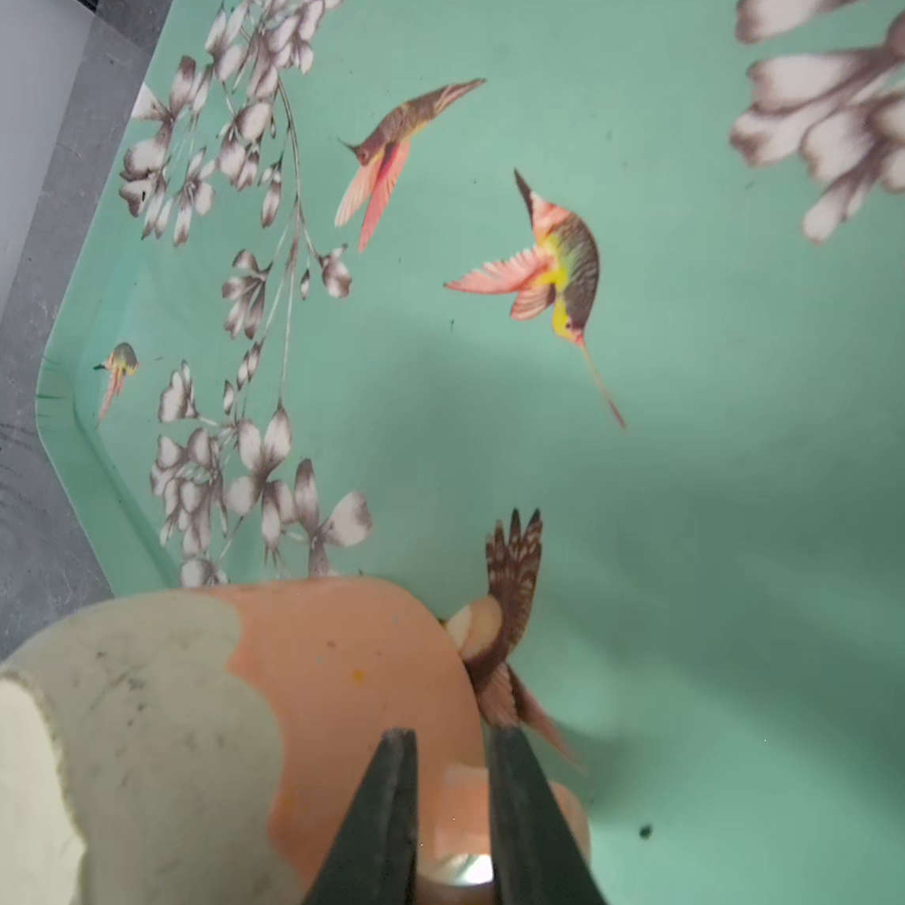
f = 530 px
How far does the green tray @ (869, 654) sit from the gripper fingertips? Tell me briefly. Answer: 82 millimeters, roughly.
